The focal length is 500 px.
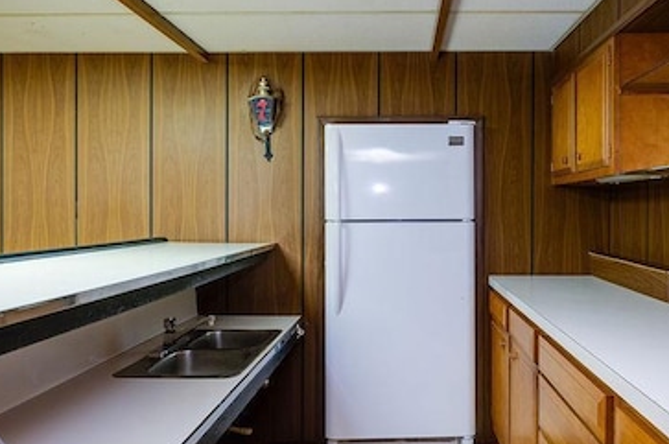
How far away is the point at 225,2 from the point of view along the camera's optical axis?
228cm

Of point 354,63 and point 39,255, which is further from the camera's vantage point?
point 354,63

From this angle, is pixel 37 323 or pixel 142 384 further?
pixel 142 384

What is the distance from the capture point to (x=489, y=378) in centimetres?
286

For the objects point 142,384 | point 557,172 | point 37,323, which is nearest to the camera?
point 37,323

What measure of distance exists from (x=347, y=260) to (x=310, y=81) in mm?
1074

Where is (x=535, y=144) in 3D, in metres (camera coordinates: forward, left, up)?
(2.86, -1.19, 0.46)

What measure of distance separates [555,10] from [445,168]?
3.17 ft

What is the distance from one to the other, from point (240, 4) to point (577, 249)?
2240mm

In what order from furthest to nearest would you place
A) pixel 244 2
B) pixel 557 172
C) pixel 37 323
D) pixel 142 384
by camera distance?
pixel 557 172, pixel 244 2, pixel 142 384, pixel 37 323

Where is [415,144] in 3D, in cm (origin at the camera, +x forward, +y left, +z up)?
(278, -46, 43)

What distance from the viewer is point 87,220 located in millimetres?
3180

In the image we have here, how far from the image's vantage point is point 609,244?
108 inches

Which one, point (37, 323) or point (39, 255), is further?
point (39, 255)

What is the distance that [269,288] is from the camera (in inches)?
119

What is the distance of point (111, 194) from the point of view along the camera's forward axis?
3.16 m

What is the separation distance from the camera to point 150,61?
3.12m

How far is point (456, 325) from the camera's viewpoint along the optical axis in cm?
280

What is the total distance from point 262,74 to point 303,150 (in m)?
0.51

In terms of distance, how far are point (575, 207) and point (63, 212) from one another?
304 cm

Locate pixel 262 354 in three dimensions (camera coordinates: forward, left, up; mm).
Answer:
(2130, 282, -542)

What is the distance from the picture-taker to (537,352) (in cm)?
189

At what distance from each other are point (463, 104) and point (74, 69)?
233 centimetres
